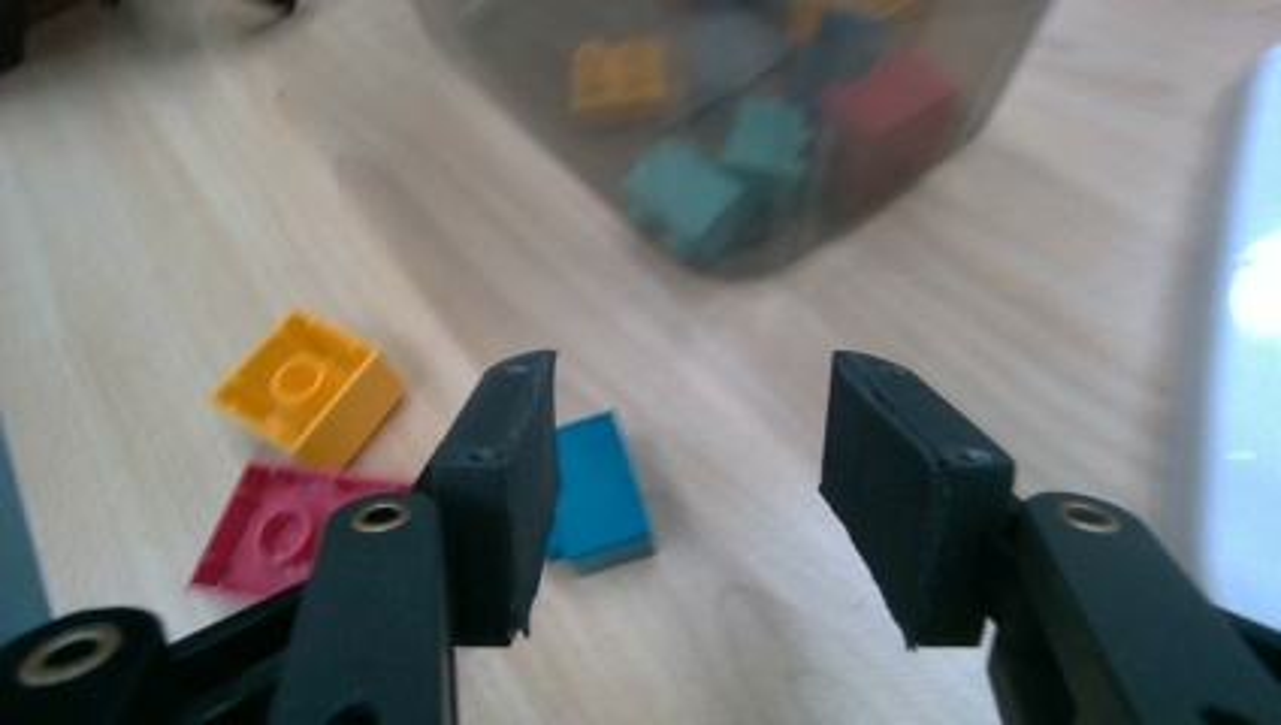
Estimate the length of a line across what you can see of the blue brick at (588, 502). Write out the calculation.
Real span ≈ 3.3 cm
Edge pixels: (565, 426), (607, 565)
Apparent span = √((607 - 565)² + (565 - 426)²) = 145 px
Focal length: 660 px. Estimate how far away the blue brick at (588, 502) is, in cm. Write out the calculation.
Depth = focal length · real span / apparent span = 660 · 3.3 / 145 = 15.0 cm
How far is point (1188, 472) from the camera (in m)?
0.142
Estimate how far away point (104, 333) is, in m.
0.206
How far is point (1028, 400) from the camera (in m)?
0.163
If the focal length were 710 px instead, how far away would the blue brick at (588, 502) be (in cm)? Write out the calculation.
Depth = focal length · real span / apparent span = 710 · 3.3 / 145 = 16.2 cm
